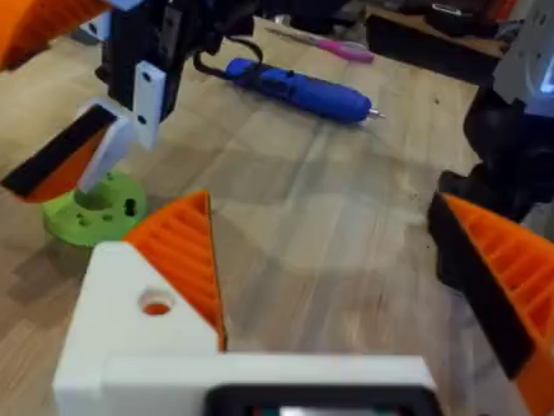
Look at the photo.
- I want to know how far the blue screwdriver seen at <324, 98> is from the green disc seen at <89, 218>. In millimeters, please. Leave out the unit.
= 372
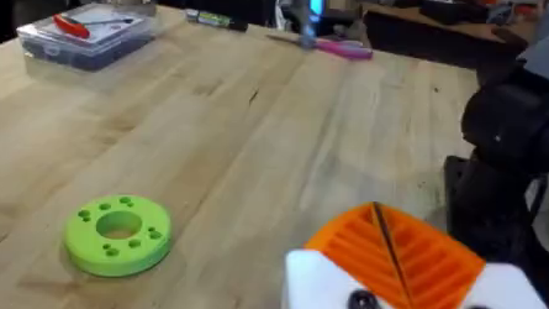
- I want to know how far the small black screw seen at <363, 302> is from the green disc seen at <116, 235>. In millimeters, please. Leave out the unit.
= 321
